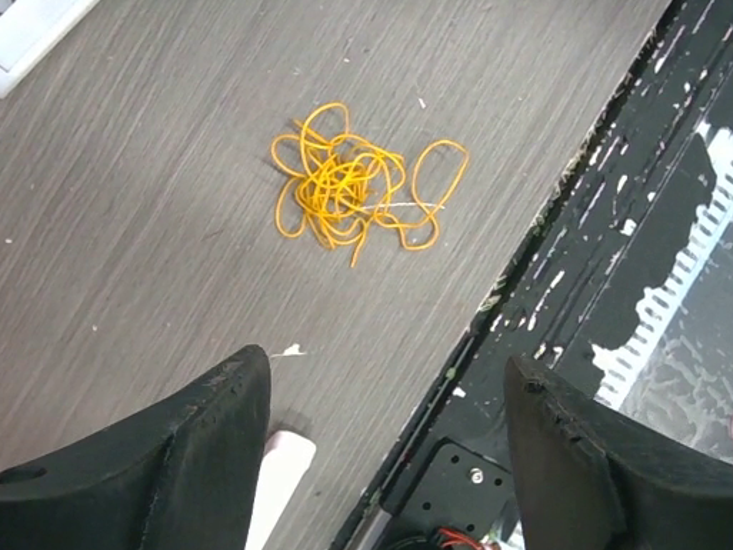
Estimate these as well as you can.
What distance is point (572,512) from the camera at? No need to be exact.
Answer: 88 millimetres
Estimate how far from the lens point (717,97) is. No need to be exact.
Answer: 456 millimetres
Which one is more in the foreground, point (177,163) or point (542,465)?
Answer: point (542,465)
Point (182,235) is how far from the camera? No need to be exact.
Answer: 406 millimetres
